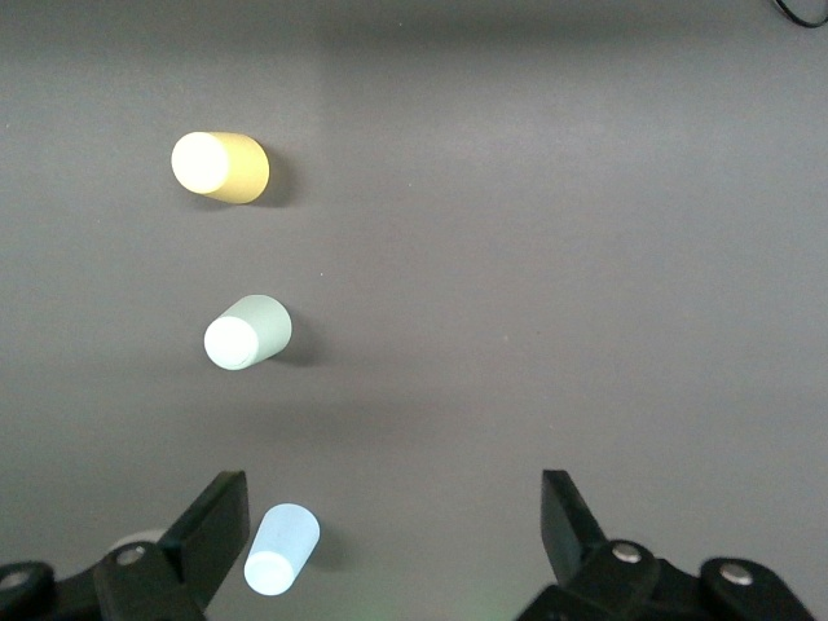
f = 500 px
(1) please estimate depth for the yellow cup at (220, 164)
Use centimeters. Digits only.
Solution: 47.2
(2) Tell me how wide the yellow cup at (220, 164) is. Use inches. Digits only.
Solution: 2.5
